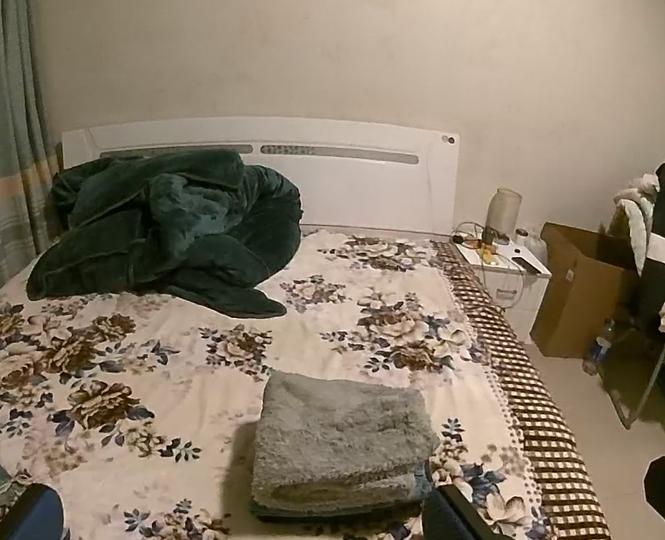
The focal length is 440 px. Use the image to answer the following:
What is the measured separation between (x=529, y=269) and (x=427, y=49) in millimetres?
1078

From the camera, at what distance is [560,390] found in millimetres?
1945

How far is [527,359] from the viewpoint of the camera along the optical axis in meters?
1.22

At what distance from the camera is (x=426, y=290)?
5.014ft

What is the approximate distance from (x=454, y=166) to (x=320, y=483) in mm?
1722

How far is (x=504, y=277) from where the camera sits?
1900 mm

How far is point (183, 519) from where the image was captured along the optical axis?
25.49 inches

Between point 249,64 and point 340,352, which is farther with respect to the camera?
point 249,64

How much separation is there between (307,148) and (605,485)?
1930 mm

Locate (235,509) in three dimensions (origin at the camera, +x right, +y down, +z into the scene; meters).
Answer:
(-0.163, 0.423, 0.685)

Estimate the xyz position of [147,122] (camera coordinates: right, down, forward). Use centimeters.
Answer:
(-77.9, -69.8, 178.3)

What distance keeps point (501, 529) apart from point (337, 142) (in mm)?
1624

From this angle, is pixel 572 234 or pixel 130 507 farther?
pixel 572 234

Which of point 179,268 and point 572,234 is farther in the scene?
point 572,234

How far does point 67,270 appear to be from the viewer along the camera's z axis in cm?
124.6

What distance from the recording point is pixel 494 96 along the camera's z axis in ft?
6.21

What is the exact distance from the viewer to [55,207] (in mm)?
1737
